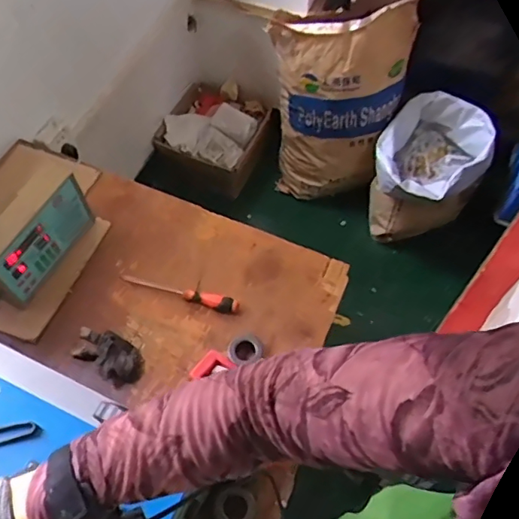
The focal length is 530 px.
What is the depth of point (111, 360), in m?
0.869
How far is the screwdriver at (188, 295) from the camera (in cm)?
97.3
